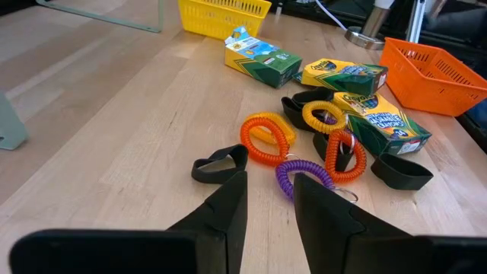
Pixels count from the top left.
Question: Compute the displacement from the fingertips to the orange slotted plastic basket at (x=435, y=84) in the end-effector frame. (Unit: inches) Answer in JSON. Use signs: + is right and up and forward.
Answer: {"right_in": 12.0, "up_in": 0.1, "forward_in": 12.4}

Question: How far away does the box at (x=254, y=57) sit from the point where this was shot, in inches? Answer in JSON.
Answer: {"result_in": 16.1}

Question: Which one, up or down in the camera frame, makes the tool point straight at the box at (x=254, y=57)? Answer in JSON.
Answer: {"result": "up"}

